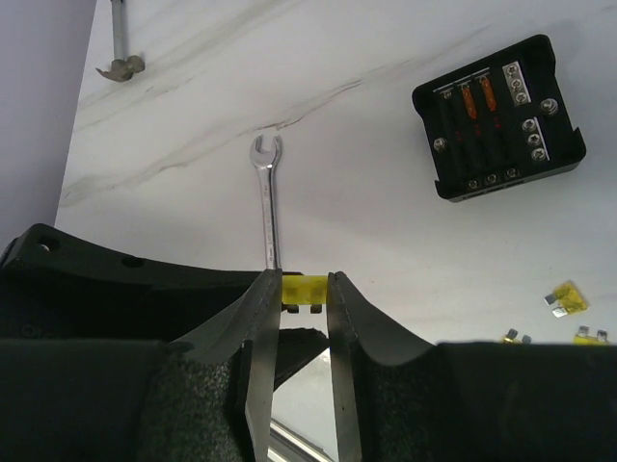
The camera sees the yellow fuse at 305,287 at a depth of 14.4 cm.
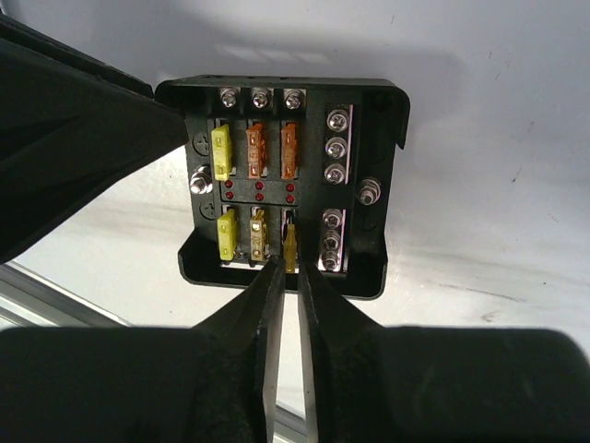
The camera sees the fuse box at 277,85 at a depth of 12.1 cm.
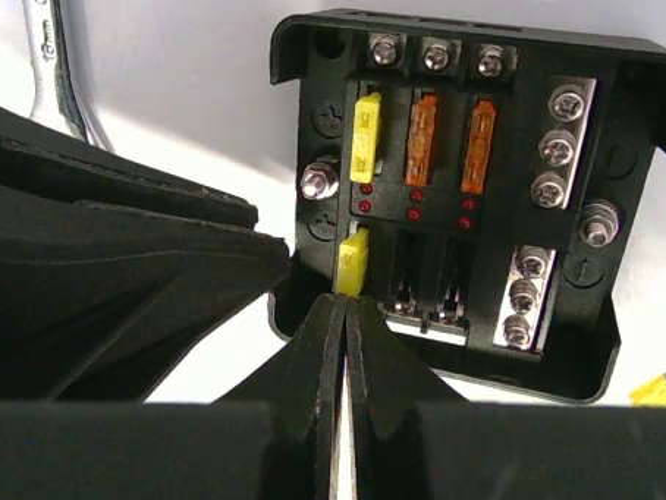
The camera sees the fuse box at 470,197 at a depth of 13.1 cm.
